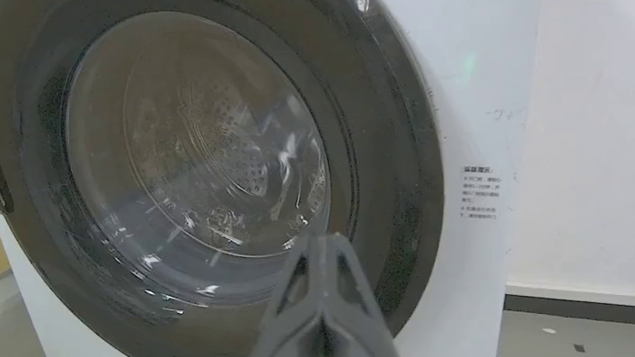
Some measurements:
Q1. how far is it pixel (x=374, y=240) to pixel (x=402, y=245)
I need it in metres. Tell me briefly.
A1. Estimated: 0.026m.

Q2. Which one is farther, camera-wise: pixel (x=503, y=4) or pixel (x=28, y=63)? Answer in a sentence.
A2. Pixel (x=28, y=63), it's more distant.

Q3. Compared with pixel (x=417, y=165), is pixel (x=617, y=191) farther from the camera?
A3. yes

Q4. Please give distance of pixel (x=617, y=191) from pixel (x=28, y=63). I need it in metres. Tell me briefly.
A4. Approximately 0.929m.

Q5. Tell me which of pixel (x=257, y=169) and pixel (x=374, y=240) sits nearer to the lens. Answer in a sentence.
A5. The closer one is pixel (x=374, y=240).

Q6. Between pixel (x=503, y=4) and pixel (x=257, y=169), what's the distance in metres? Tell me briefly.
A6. 0.275m or so.

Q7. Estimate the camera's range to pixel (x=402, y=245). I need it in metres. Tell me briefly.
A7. 0.361m or so.

